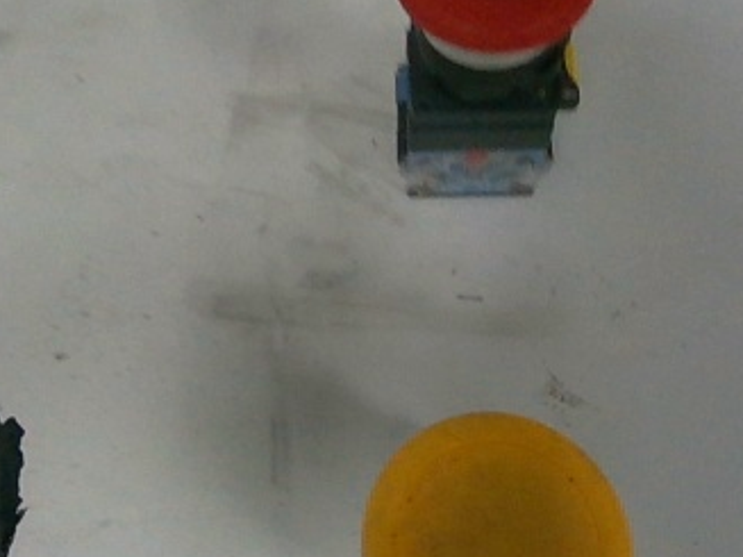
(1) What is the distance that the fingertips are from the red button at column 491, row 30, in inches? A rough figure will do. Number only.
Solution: 4
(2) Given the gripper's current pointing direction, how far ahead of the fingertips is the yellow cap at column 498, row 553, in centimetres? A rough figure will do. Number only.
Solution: 1
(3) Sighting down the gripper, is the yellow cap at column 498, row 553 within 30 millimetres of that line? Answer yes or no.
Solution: No
